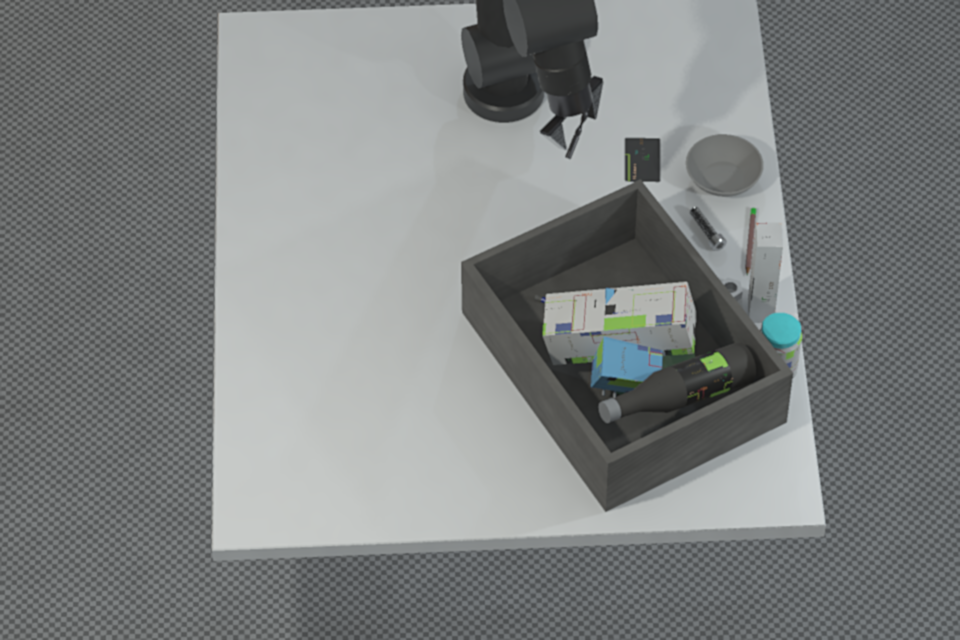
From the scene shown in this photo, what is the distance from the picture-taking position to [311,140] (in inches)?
182.14

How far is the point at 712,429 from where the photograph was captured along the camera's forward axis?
421.0 cm

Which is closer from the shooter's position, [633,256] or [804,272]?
[633,256]

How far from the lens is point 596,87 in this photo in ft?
14.121

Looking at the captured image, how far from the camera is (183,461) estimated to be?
5.285 metres

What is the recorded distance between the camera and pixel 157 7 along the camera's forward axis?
5921 mm

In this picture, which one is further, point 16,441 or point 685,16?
point 16,441

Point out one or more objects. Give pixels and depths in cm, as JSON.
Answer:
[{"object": "bolt", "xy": [708, 230], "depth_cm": 449.5}, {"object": "pencil", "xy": [750, 240], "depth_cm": 449.5}]

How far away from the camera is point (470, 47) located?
180.12 inches

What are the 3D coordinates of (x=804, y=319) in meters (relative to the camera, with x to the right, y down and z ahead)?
(0.580, -0.001, 5.460)

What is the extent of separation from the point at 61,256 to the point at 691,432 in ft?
5.739

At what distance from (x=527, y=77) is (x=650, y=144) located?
21.5cm

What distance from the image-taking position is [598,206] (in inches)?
172.92

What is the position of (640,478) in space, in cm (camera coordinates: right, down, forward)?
(22.1, 21.8, 420.3)

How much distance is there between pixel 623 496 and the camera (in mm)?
4215

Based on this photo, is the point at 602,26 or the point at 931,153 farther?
the point at 931,153

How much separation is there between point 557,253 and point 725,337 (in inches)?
10.91

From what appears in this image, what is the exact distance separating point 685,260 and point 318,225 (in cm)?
56.1
